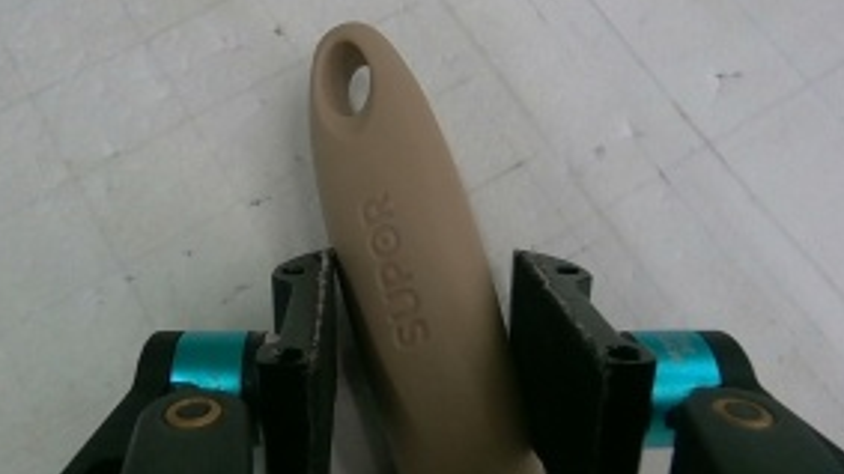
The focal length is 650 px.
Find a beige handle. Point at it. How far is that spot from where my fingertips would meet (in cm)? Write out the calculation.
Where the fingertips would meet: pixel (410, 319), depth ~ 11.2 cm
Beige handle: pixel (404, 234), depth ~ 9.6 cm
Ahead = object depth - fingertip depth = 9.6 - 11.2 = -1.6 cm
Right of the fingertips ~ -0.2 cm
Down from the fingertips ~ -1.4 cm
Straight-line distance = sqrt(ahead**2 + right**2 + down**2) = sqrt((-1.6)**2 + (-0.2)**2 + (-1.4)**2) = 2.1 cm
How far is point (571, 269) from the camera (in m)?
0.087
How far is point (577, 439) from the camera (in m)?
0.073
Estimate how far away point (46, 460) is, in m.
0.105
